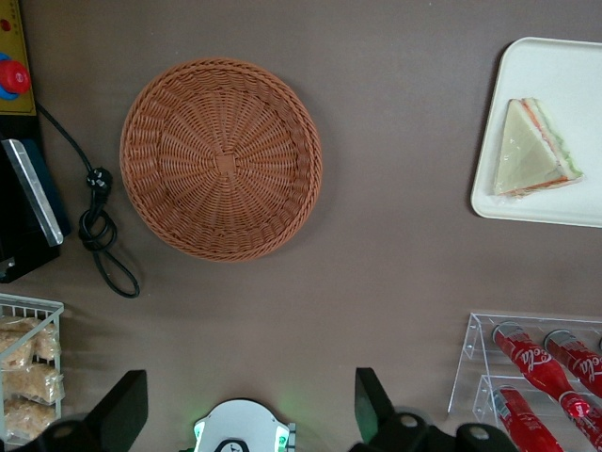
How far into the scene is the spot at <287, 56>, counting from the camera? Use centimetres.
Its depth is about 53 centimetres.
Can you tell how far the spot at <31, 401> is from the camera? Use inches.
About 25 inches from the camera.
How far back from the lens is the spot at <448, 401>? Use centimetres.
Looks like 69 centimetres.
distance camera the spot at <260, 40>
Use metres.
Roughly 0.53 metres.
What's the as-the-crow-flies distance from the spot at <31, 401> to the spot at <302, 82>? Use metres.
My estimate is 0.72 metres.
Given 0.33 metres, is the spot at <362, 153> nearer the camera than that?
no
